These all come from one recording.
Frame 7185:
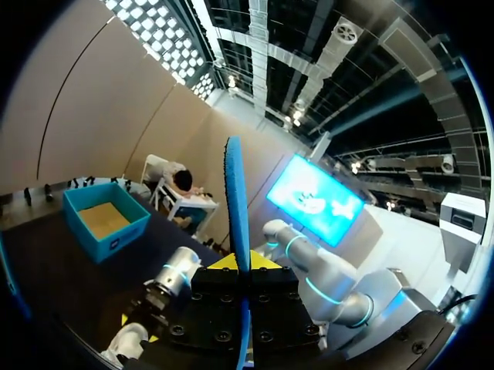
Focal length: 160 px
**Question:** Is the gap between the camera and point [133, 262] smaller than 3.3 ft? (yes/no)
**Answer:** yes

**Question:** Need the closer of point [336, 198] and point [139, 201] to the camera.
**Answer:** point [139, 201]

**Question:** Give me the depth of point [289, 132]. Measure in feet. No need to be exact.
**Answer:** ~25 ft

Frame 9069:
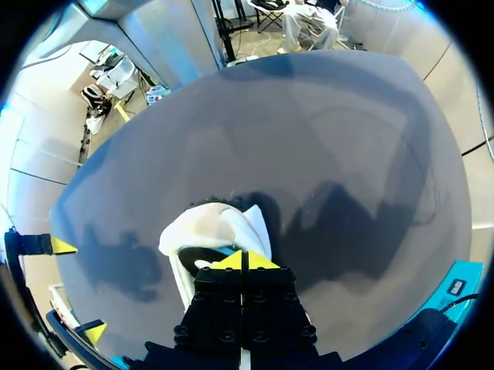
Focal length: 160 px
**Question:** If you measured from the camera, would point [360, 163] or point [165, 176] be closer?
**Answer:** point [360, 163]

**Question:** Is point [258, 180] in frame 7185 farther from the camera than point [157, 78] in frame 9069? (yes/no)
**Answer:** yes

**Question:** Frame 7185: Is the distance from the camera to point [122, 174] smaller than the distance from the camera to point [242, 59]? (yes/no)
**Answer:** yes

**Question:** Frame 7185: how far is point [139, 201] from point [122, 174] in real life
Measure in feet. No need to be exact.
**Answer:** ~5 ft

